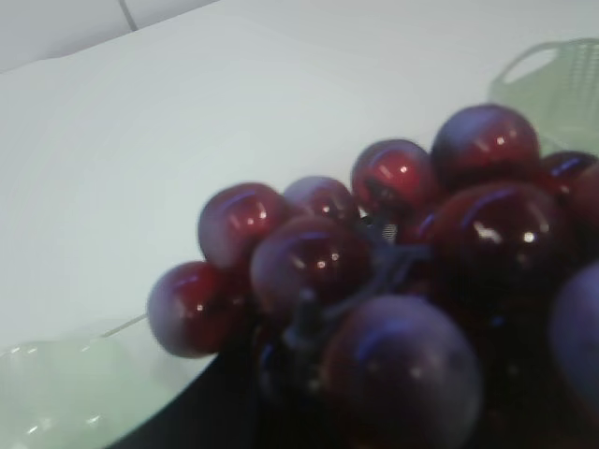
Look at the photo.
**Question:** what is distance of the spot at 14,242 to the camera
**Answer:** about 48.4 cm

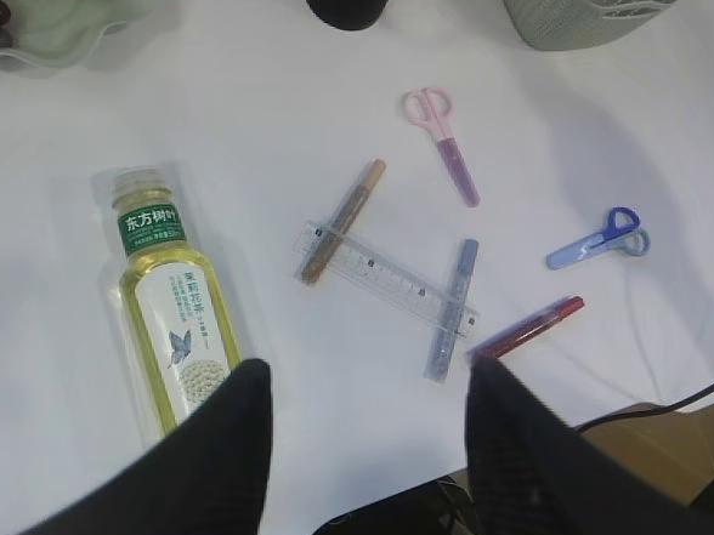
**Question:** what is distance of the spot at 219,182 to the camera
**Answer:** about 47.7 cm

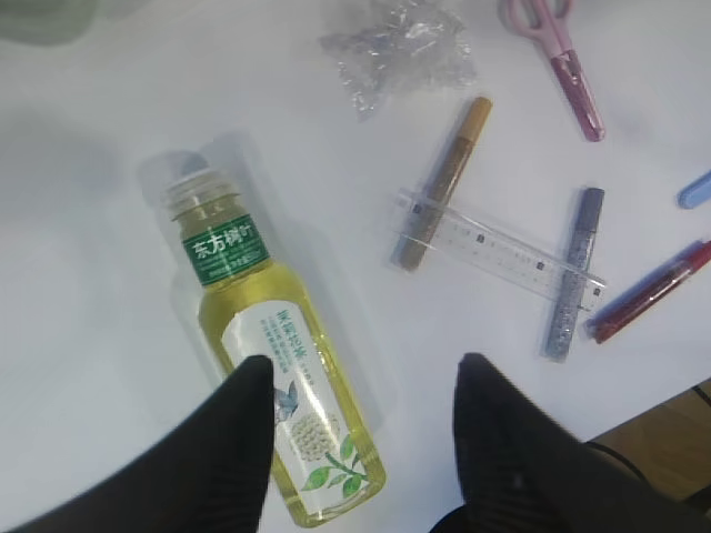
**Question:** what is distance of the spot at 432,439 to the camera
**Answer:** about 37.8 cm

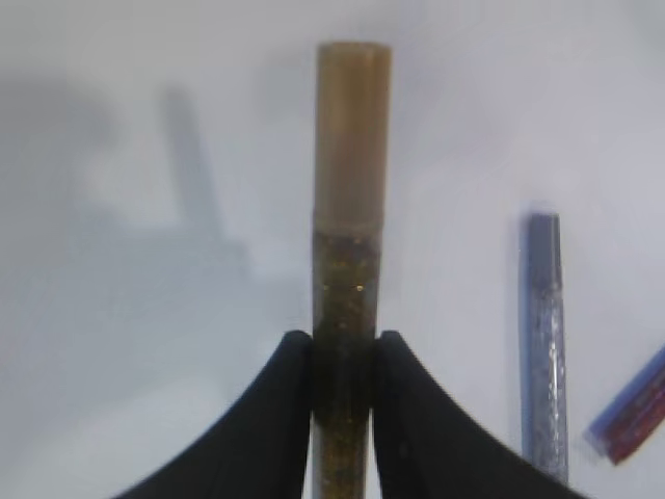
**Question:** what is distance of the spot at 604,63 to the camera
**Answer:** about 23.9 cm

